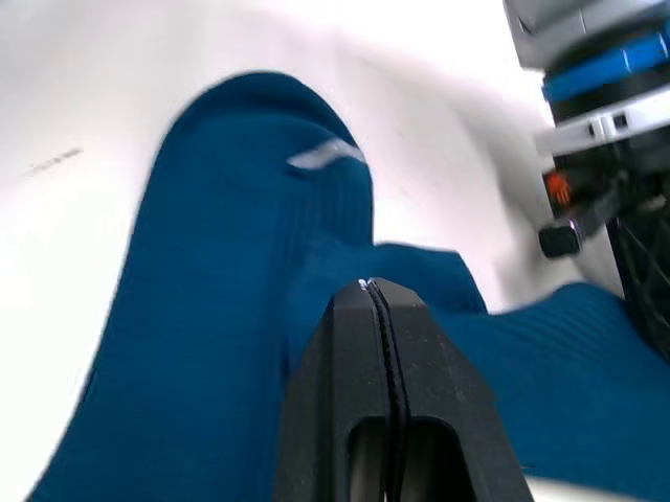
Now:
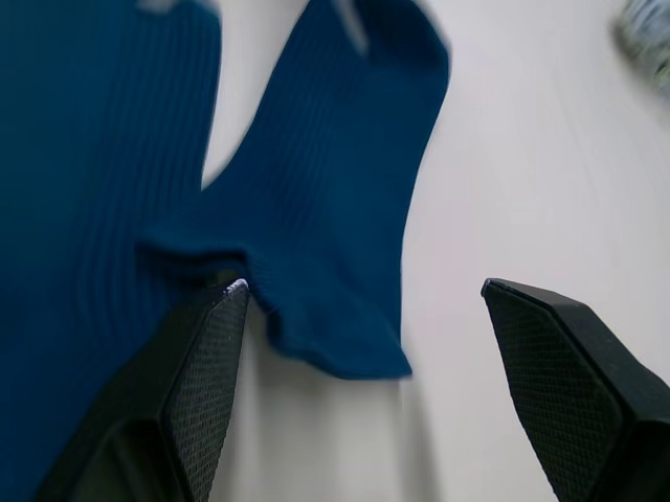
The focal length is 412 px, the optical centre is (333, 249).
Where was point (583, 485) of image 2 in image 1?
on the gripper
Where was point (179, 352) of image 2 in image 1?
on the gripper
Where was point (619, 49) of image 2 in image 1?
out of view
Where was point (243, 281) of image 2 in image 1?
on the gripper
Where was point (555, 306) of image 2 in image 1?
on the gripper
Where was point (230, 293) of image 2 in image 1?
on the gripper
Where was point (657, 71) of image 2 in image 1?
out of view
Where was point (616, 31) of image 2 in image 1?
out of view
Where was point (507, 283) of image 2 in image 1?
on the gripper
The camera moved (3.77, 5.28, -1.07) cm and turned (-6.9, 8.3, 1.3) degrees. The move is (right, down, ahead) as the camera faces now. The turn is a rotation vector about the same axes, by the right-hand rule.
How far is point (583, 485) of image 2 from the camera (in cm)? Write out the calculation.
In image 1: it moves with the camera, so can't triangulate
Depth by eye ≈ 6.5 cm
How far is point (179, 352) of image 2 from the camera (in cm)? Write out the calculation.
In image 1: it moves with the camera, so can't triangulate
Depth by eye ≈ 6.6 cm
